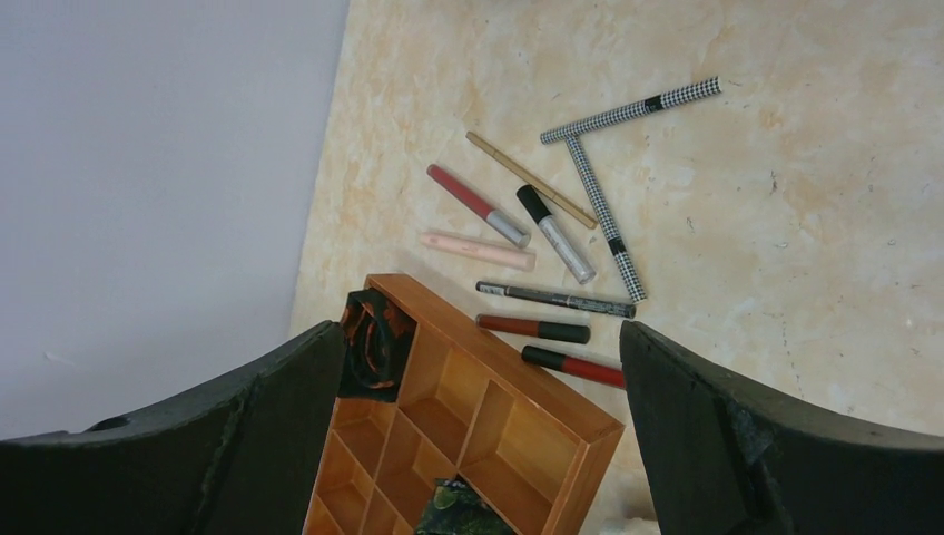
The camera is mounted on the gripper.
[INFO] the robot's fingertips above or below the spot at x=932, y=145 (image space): below
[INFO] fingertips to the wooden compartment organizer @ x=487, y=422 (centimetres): 24.7
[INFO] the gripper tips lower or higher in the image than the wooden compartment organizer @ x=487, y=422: higher
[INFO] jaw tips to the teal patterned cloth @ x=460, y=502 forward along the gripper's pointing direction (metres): 0.013
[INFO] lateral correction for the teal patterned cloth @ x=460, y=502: left
